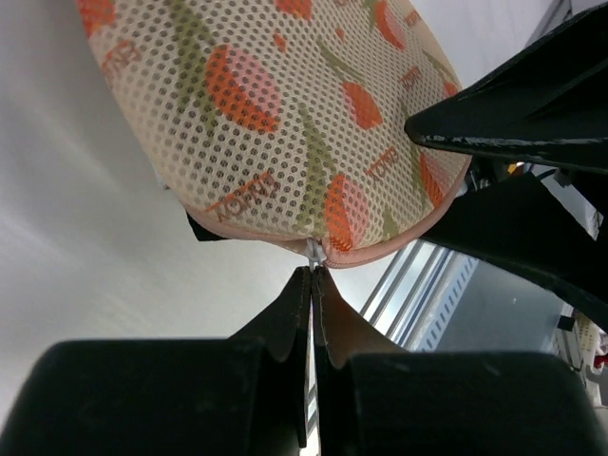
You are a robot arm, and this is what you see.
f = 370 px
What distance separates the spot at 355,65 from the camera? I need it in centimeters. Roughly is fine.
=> 15 cm
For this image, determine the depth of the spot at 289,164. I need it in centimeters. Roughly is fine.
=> 12 cm
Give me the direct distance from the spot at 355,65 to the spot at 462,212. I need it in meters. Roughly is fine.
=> 0.10 m
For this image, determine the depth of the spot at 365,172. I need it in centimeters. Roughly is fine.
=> 13 cm
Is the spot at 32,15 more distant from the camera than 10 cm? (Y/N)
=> Y
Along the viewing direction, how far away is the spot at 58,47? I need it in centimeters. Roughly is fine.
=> 15 cm
